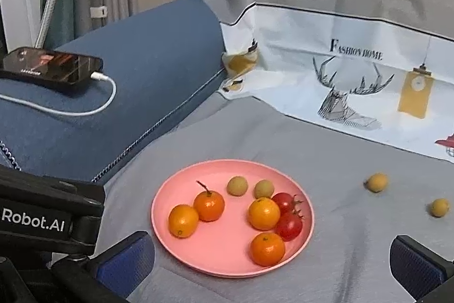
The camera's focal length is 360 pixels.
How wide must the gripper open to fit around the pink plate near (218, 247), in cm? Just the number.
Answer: 19.7
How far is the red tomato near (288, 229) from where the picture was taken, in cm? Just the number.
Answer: 42.4
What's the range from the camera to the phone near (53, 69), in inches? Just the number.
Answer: 15.5
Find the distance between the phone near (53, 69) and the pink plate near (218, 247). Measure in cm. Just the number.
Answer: 30.4
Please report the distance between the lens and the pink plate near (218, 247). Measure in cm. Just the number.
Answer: 41.1
